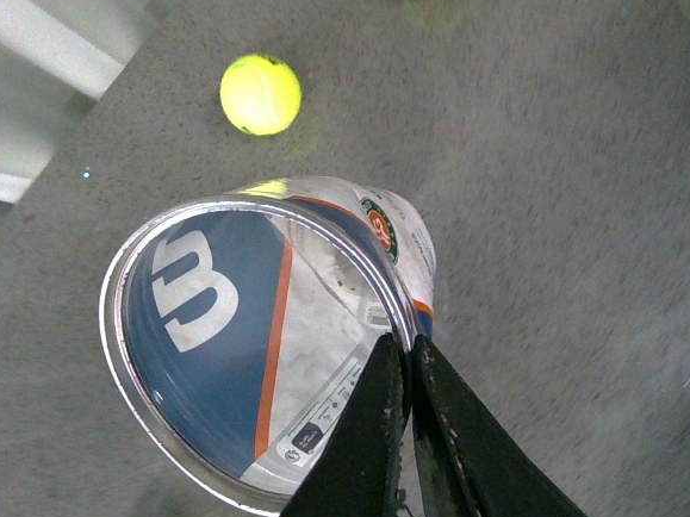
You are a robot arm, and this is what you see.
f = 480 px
Q1. Pixel column 601, row 215 — depth, in millimeters? A rough figure will do.
A1. 365

Q2. What depth would a depth sensor at the camera report for pixel column 590, row 404, in millimeters? A rough figure will do.
A2. 350

Q3. Distance from camera: which is greater, pixel column 244, row 438 or pixel column 194, row 36?
A3. pixel column 194, row 36

Q4. How much distance separates the camera from pixel column 287, row 266, in millimeters? A rough figure will do.
A4. 150

